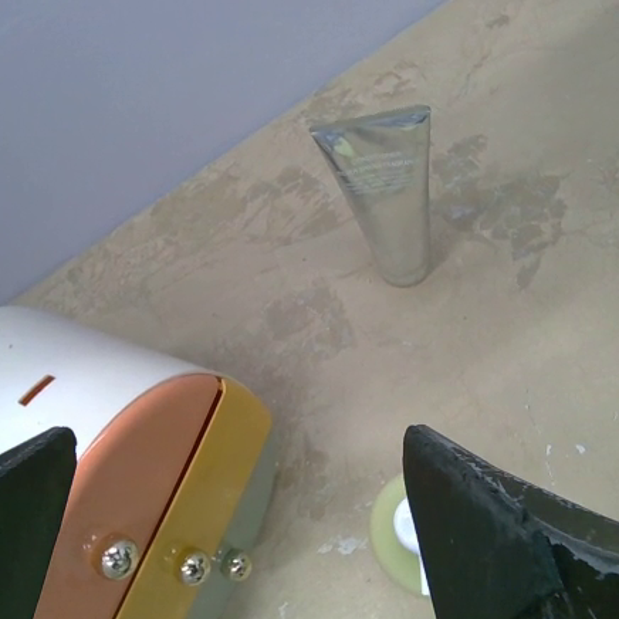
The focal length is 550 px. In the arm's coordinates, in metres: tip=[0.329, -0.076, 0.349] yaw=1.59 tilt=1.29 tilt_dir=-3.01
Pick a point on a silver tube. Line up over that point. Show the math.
Silver tube: pixel (376, 155)
Going straight down, the gripper lands at: (376, 530)
Error right in the picture ≈ 0.029 m
Error up in the picture ≈ 0.230 m
Picture right, in the arm's axes = (cos(yaw), sin(yaw)) = (cos(1.59), sin(1.59)) = (-0.019, 1.000)
Picture up, in the arm's axes = (-sin(yaw), cos(yaw)) = (-1.000, -0.019)
Move = error right × picture right + error up × picture up = 0.029 × (-0.019, 1.000) + 0.230 × (-1.000, -0.019) = (-0.231, 0.025) m
Target = tip + move = (0.329, -0.076) + (-0.231, 0.025) = (0.098, -0.051) m
Distance to move = √((-0.231)² + 0.025²) = 0.232 m
Lined up to begin with (within 0.02 m)? 0.232 ≥ 0.02, so no
